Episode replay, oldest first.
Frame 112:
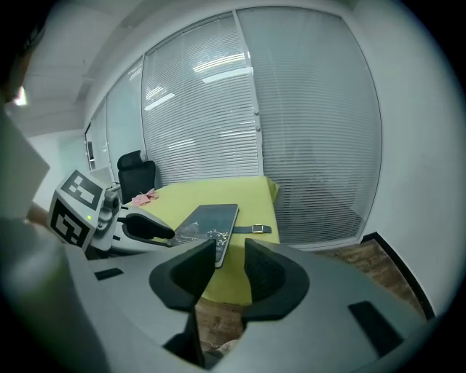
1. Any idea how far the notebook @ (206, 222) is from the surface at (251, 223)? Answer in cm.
Approximately 11.5cm
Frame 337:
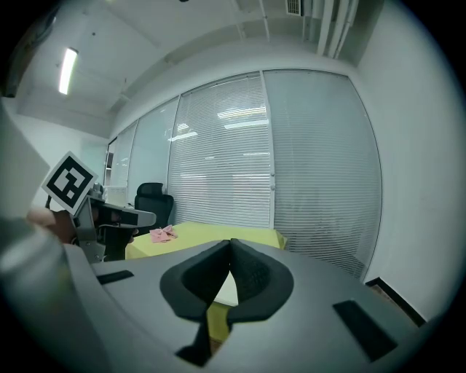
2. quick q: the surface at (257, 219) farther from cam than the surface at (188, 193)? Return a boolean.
False
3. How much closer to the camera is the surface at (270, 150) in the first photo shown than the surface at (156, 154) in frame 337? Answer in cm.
50.1cm
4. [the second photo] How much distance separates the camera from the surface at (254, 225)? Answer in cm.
Approximately 81.7cm
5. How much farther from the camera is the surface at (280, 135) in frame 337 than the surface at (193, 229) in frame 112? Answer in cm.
56.6cm
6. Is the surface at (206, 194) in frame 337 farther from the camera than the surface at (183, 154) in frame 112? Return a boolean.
True
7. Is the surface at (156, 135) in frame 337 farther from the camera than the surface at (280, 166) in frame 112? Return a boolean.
True
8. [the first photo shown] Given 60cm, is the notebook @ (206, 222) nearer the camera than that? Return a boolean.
True
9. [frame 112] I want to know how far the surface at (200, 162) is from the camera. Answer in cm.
Approximately 81.2cm
